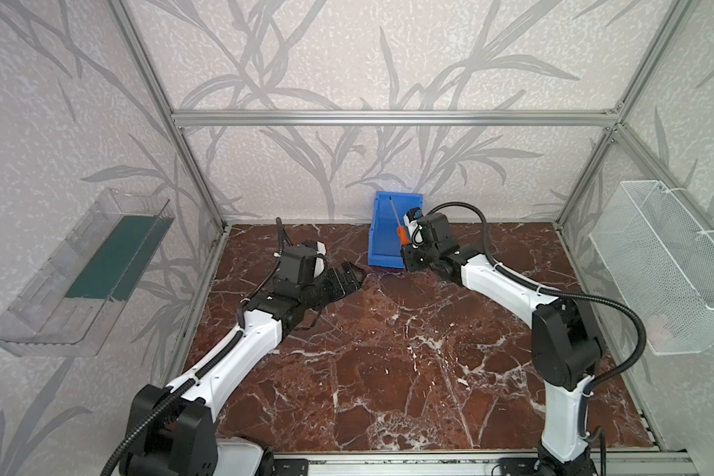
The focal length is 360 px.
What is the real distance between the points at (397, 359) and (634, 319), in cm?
55.7
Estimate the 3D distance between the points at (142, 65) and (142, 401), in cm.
78.7
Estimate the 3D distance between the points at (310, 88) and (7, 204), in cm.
64.8
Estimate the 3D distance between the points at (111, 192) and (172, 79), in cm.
33.4
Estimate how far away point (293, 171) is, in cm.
112.0
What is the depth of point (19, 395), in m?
0.578
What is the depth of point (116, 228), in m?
0.774
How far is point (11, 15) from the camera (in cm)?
55.9
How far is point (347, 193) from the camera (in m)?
1.192
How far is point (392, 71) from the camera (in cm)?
89.6
